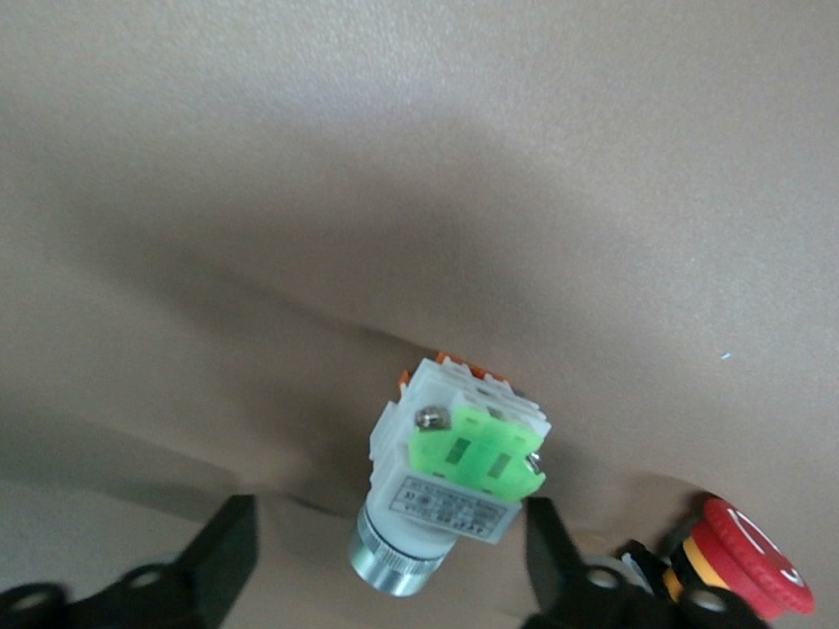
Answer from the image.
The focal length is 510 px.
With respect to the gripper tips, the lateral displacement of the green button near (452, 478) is 1.8 cm right.
